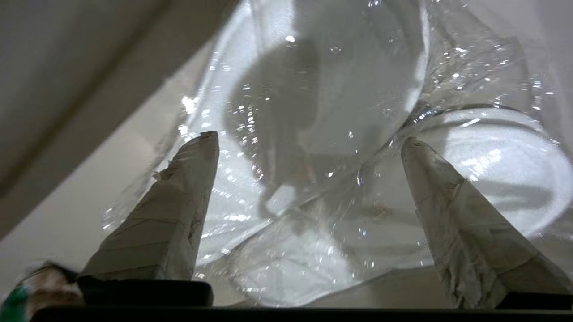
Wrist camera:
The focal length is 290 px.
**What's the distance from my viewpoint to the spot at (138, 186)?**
238 mm

